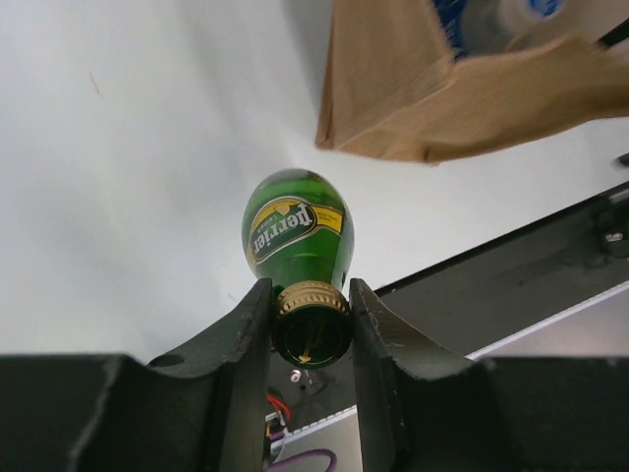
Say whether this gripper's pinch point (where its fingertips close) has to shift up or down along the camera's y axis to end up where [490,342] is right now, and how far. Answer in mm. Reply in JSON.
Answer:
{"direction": "down", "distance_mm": 115}

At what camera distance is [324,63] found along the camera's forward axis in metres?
0.414

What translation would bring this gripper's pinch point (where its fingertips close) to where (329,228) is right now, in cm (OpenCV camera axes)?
(0.7, -2.3, 3.2)

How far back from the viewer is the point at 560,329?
504mm

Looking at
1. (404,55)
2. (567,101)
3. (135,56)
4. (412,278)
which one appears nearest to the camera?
(404,55)

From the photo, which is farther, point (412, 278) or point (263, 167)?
point (412, 278)

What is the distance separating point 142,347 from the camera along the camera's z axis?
1.389 ft

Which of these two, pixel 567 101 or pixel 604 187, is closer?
pixel 567 101

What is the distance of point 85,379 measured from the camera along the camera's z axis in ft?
0.110

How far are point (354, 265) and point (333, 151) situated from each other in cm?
13.3

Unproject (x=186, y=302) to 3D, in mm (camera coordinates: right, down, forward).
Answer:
(-146, 70, 424)

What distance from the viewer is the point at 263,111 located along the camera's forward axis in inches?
16.16

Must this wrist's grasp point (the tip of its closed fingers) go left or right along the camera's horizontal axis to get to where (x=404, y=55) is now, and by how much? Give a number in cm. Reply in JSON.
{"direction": "right", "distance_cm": 4.9}

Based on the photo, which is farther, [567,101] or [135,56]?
[135,56]

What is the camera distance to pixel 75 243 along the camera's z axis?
0.397m

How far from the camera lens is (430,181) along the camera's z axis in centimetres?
45.1

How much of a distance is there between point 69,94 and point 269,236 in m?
0.334

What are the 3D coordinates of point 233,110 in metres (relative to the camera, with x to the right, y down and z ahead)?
(-0.089, -0.136, 0.405)

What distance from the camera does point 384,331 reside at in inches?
3.57

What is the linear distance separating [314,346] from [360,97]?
0.251m

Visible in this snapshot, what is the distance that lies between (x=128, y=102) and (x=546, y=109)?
14.74 inches

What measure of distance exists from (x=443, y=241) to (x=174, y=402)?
463 millimetres

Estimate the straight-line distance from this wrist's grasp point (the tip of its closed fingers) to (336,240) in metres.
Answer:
0.038

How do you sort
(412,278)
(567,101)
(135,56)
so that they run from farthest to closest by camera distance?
(412,278) > (135,56) > (567,101)

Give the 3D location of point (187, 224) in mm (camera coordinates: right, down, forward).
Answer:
(-141, -16, 413)

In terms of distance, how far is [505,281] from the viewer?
48.1cm

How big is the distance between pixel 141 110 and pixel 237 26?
0.434 ft
